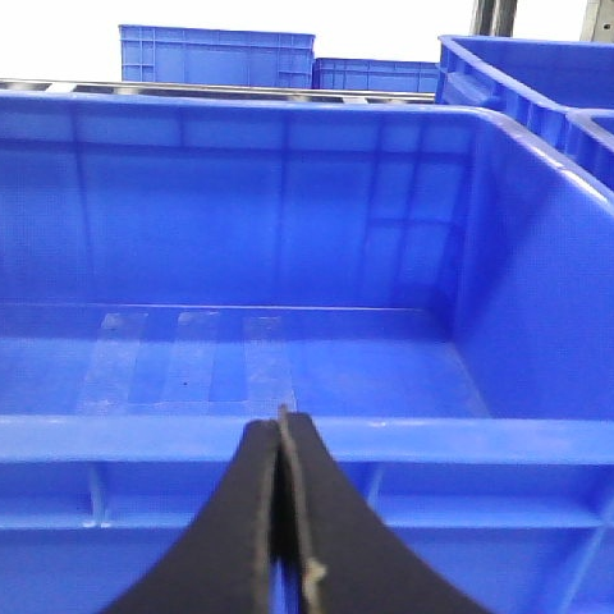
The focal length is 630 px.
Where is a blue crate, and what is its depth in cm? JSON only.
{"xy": [159, 54], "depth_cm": 141.6}
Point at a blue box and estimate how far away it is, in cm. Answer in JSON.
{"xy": [105, 278], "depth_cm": 47.2}
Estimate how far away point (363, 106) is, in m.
0.423
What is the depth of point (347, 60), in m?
1.732
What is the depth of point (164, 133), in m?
0.418
